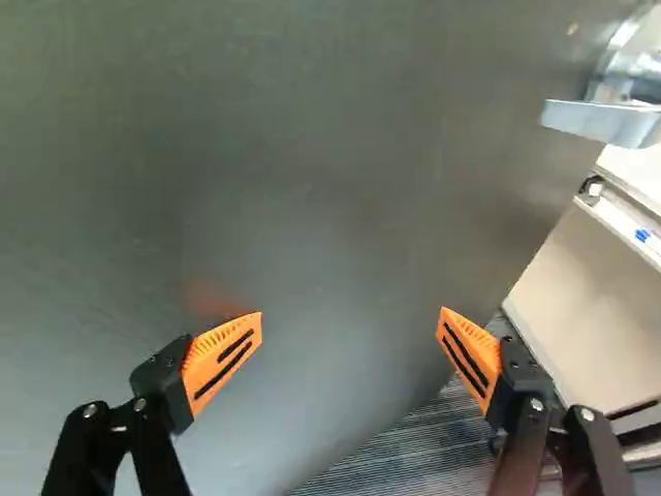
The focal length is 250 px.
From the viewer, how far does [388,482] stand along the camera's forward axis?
0.76m

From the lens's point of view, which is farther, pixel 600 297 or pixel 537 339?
pixel 537 339

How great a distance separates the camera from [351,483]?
760 millimetres

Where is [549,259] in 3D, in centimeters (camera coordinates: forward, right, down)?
(88.2, 75.8, 0.9)

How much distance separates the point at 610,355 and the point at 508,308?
0.38 meters

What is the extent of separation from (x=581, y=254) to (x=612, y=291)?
0.443 ft

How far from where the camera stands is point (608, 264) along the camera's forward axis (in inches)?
27.21

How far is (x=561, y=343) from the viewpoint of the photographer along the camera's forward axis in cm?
85.5

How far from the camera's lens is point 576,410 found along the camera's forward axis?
10.2 centimetres

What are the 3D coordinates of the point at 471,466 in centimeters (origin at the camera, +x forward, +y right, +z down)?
(76.3, 41.5, 65.8)

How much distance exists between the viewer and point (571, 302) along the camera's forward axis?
2.664ft

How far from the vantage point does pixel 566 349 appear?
2.750 feet

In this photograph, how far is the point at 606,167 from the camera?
55.7 cm

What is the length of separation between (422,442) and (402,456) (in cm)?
8.2

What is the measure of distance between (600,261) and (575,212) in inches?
6.69

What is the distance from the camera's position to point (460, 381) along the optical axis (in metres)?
0.94

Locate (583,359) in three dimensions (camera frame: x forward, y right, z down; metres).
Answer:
(0.780, 0.788, 0.329)

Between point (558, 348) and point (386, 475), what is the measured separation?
73.3cm

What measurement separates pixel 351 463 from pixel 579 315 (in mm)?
884
